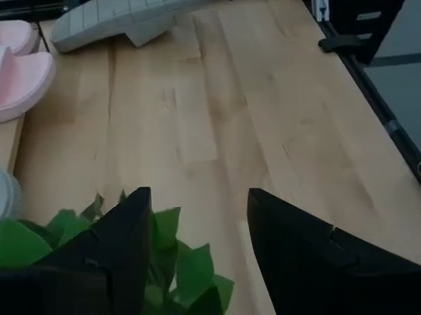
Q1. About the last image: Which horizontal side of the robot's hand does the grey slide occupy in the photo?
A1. Left

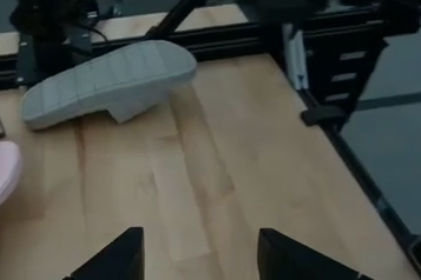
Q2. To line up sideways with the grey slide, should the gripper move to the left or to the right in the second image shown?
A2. Left

